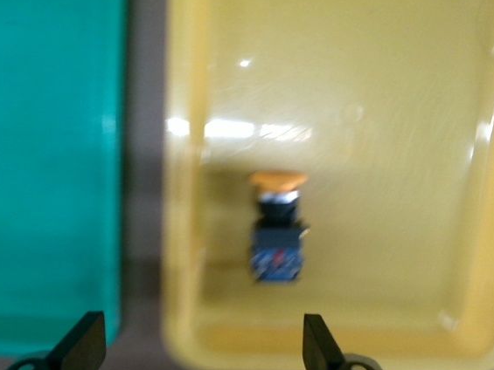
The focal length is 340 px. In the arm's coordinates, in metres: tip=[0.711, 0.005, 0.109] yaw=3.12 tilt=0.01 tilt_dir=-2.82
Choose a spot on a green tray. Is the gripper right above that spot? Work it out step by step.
Green tray: at (36, 54)
Going straight down, the gripper lands at: (212, 260)
Error right in the picture ≈ -0.125 m
Error up in the picture ≈ 0.156 m
Picture right, in the arm's axes = (cos(yaw), sin(yaw)) = (cos(3.12), sin(3.12)) = (-1.000, 0.022)
Picture up, in the arm's axes = (-sin(yaw), cos(yaw)) = (-0.022, -1.000)
Move = error right × picture right + error up × picture up = -0.125 × (-1.000, 0.022) + 0.156 × (-0.022, -1.000) = (0.122, -0.159) m
New position = tip + move = (0.711, 0.005) + (0.122, -0.159) = (0.833, -0.154) m
Distance to move = √(0.122² + (-0.159)²) = 0.200 m
Lined up (within 0.02 m)? 0.200 ≥ 0.02, so no
